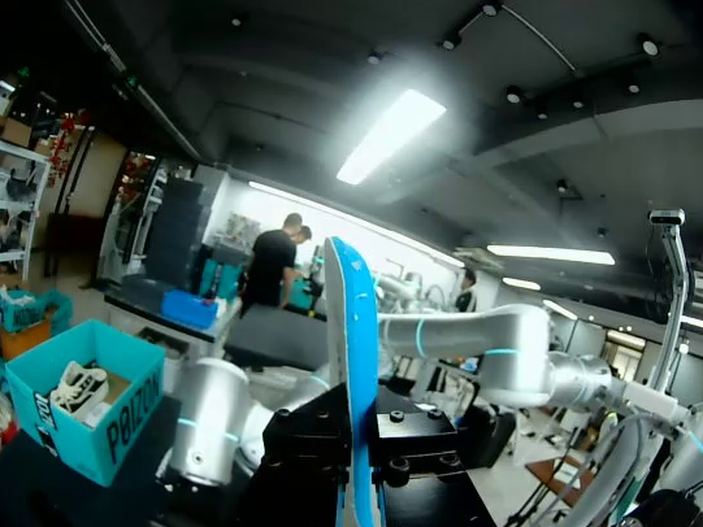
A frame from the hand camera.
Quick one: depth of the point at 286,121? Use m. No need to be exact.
3.3
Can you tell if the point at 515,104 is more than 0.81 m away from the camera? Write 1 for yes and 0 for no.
1
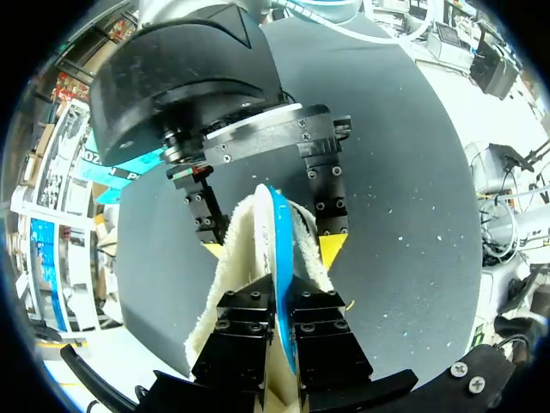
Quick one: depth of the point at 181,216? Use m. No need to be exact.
0.2
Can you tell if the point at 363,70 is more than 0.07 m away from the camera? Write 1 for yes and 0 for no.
1
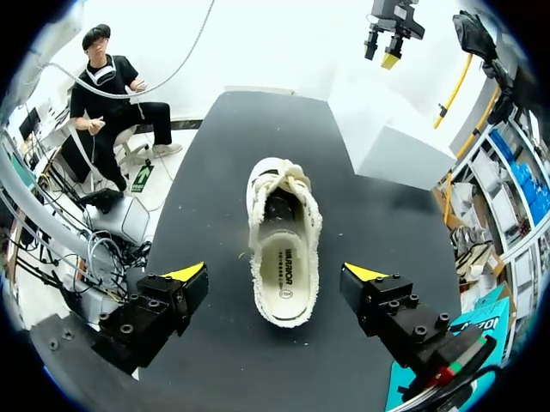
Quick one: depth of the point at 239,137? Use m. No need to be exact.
0.4
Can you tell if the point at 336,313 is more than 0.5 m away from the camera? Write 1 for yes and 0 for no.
0
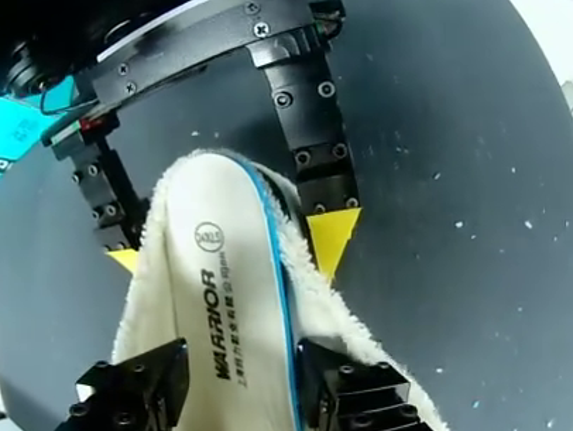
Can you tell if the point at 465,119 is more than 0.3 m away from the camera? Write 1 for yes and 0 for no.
0
